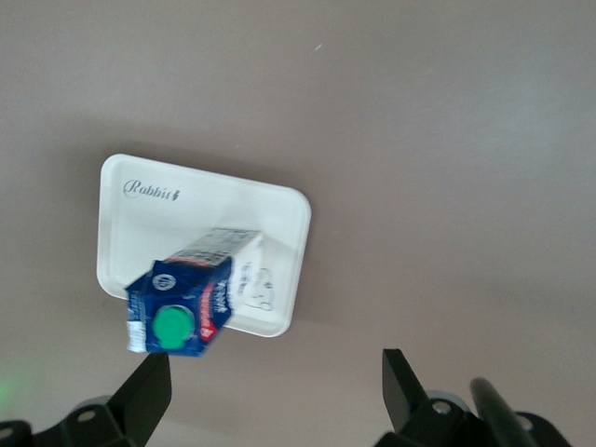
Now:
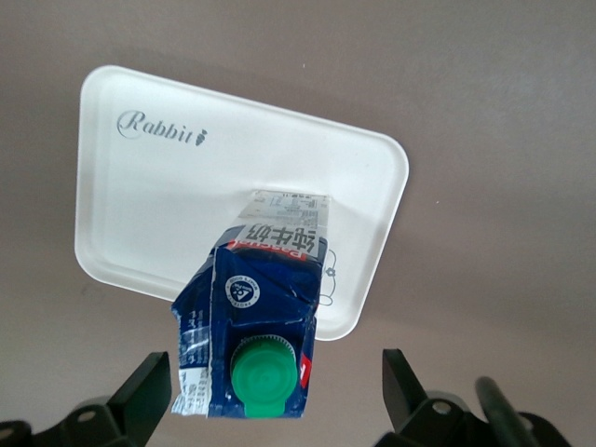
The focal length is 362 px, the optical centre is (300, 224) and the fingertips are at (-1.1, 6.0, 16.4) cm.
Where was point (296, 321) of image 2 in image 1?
[191, 297]
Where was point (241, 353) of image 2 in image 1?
[159, 313]
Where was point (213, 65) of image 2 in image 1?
[181, 149]
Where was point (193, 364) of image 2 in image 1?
[137, 319]
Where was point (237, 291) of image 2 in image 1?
[161, 281]
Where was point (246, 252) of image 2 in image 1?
[172, 263]
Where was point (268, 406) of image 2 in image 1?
[172, 342]
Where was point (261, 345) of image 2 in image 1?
[170, 309]
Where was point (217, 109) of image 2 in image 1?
[185, 177]
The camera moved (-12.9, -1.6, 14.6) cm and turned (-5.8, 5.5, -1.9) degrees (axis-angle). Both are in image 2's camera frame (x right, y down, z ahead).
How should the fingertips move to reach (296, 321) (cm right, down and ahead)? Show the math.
In image 1: (191, 297)
Lens distortion: small
Corrected for the turn = (191, 297) rotated by (5.8, -5.5, 1.9) degrees = (152, 257)
Parallax in x = 152 − 296 = -144 px
Pixels from centre = 152 − 300 = -148 px
Depth = (focal length × move right − pixels from centre × move ahead) ÷ parallax = (362 × (-12.9) − (-148) × 14.6) ÷ (-144) = (-4669.8 − (-2160.8)) ÷ (-144) = -2509 ÷ (-144) = 17.4 cm
Right of the camera = (x − centre x) × depth ÷ focal length = (296 − 300) × 17.4 ÷ 362 = -0.2 cm
Down from the camera = (y − centre y) × depth ÷ focal length = (321 − 224) × 17.4 ÷ 362 = 4.7 cm
Offset = (right, down, depth) − fingertips = (-0.2, 4.7, 17.4) − (-1.1, 6.0, 16.4) = (0.9, -1.3, 1.0) cm
Between the fingers? maybe
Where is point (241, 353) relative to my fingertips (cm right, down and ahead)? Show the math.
In image 1: (159, 313)
Lens distortion: small
Corrected for the turn = (159, 313) rotated by (5.8, -5.5, 1.9) degrees = (118, 273)
Parallax in x = 118 − 241 = -123 px
Pixels from centre = 118 − 300 = -182 px
Depth = (focal length × move right − pixels from centre × move ahead) ÷ parallax = (362 × (-12.9) − (-182) × 14.6) ÷ (-123) = (-4669.8 − (-2657.2)) ÷ (-123) = -2012.6 ÷ (-123) = 16.4 cm
Right of the camera = (x − centre x) × depth ÷ focal length = (241 − 300) × 16.4 ÷ 362 = -2.7 cm
Down from the camera = (y − centre y) × depth ÷ focal length = (353 − 224) × 16.4 ÷ 362 = 5.8 cm
Offset = (right, down, depth) − fingertips = (-2.7, 5.8, 16.4) − (-1.1, 6.0, 16.4) = (-1.6, -0.2, 0.0) cm
Between the fingers? yes
